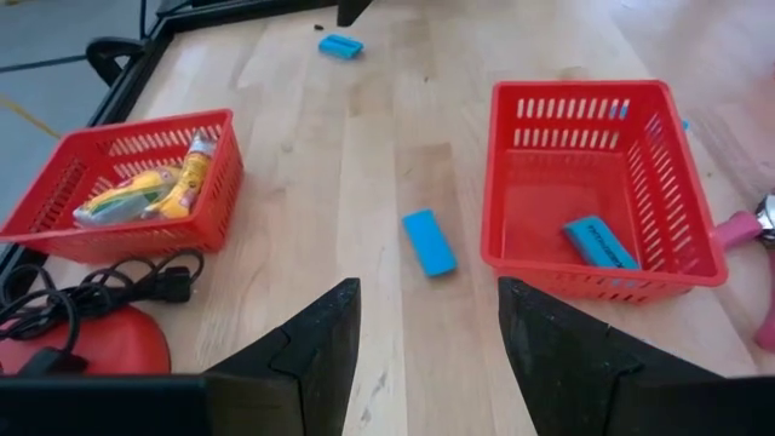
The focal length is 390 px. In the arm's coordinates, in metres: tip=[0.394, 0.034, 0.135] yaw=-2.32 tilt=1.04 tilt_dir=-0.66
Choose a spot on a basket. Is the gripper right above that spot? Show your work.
Basket: pixel (105, 153)
Spot straight below the gripper: (449, 414)
Gap right in the picture ≈ -0.278 m
Gap up in the picture ≈ 0.210 m
Picture right, in the arm's axes = (cos(yaw), sin(yaw)) = (cos(-2.32), sin(-2.32)) = (-0.681, -0.732)
Picture up, in the arm's axes = (-sin(yaw), cos(yaw)) = (0.732, -0.681)
Move = gap right · picture right + gap up · picture up = -0.278 · (-0.681, -0.732) + 0.210 · (0.732, -0.681) = (0.343, 0.060) m
Goal = tip + move = (0.394, 0.034) + (0.343, 0.060) = (0.737, 0.094) m
Length of the move = √(0.343² + 0.060²) = 0.348 m
Lined up (within 0.02 m)? 0.348 ≥ 0.02, so no
